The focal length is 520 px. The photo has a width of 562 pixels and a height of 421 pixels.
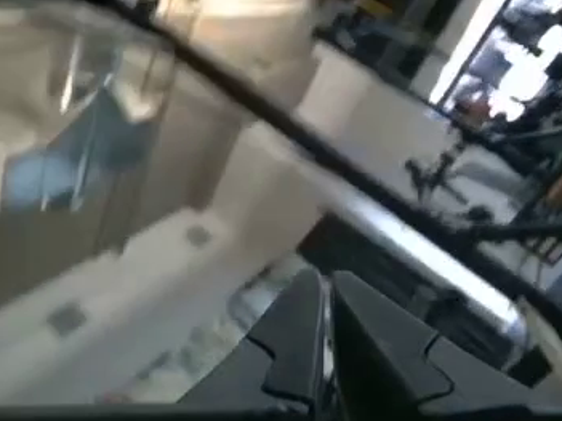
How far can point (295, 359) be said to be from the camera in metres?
0.068

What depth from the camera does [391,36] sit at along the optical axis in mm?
3887

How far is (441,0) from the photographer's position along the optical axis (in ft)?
13.141

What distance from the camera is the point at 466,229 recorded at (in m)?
0.804

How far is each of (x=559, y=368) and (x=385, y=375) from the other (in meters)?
0.749

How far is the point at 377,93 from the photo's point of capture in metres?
3.682

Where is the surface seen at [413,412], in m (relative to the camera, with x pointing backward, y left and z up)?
(-0.061, -0.016, -0.024)

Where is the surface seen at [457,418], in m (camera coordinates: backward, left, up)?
(-0.053, -0.018, -0.021)

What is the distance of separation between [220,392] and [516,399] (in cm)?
3.4

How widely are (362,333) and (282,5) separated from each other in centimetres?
372.3

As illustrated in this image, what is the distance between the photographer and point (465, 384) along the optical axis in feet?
0.204

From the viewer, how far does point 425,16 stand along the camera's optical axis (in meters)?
4.073

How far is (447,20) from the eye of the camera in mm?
3985

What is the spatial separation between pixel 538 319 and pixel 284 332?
796mm

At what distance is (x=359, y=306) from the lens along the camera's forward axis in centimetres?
8.7

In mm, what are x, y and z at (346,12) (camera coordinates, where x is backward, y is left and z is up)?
(-3999, -507, 1533)
